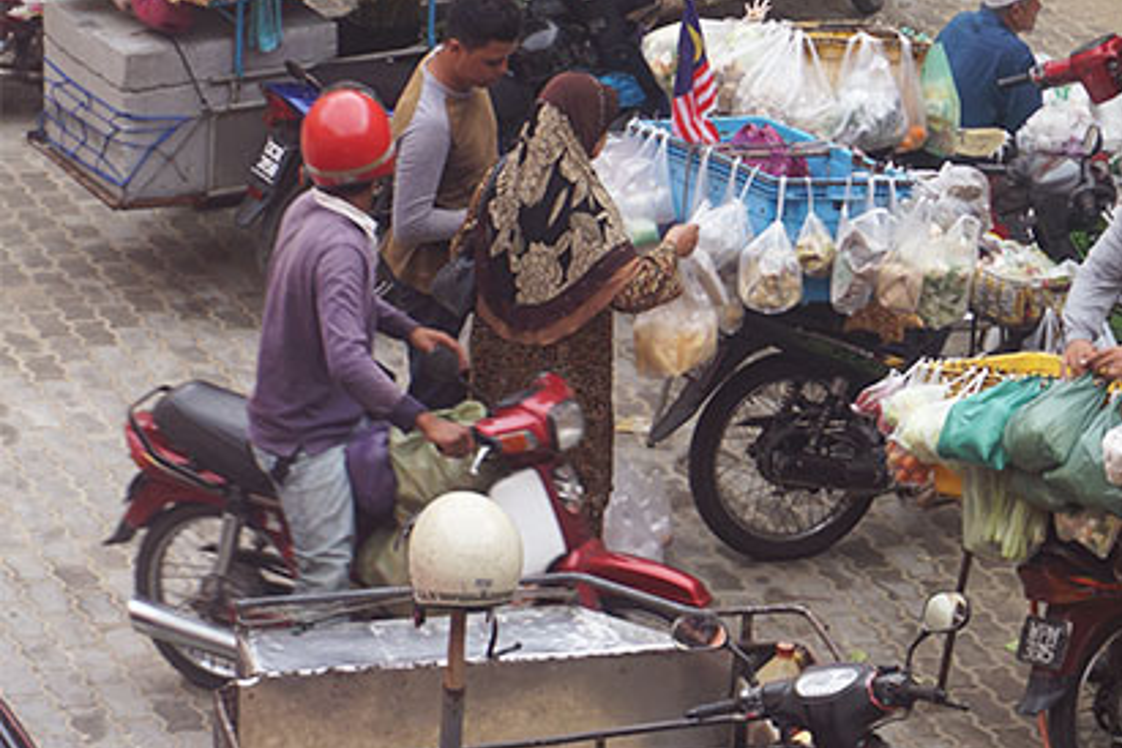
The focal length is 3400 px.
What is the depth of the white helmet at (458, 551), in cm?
700.4
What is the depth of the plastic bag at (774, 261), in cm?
936.7
